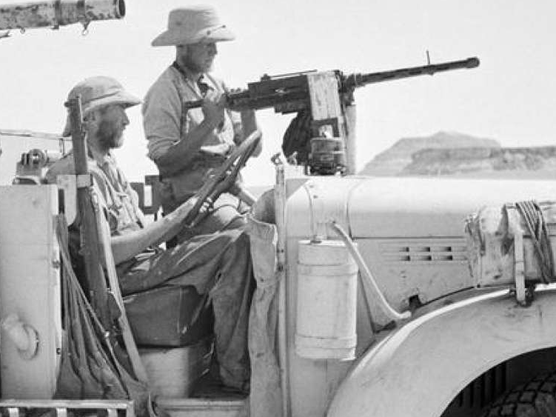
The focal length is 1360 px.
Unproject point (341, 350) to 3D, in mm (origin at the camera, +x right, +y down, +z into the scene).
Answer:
(198, 447, 4373)

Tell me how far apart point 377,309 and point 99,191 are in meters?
1.04

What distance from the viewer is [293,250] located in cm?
457

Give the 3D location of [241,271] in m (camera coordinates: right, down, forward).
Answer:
(-0.12, 0.21, 4.67)

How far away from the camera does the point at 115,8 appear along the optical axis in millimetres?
4522

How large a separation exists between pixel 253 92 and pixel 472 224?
89.6 inches

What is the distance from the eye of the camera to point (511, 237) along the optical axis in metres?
4.30

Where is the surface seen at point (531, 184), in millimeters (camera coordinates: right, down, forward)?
(867, -87, 4807)

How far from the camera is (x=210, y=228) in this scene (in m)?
4.91

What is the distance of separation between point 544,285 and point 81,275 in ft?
5.07

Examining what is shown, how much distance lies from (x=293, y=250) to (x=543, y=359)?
34.3 inches

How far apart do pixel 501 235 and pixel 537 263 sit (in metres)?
0.14

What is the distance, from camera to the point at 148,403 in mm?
4606

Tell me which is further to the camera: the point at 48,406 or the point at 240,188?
the point at 240,188

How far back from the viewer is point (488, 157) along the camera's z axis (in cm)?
723

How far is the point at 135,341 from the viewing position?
15.4ft

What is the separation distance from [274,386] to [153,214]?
1.86m

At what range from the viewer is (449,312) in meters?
4.39

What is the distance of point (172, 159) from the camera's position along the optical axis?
617 centimetres

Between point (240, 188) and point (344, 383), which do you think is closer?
point (344, 383)
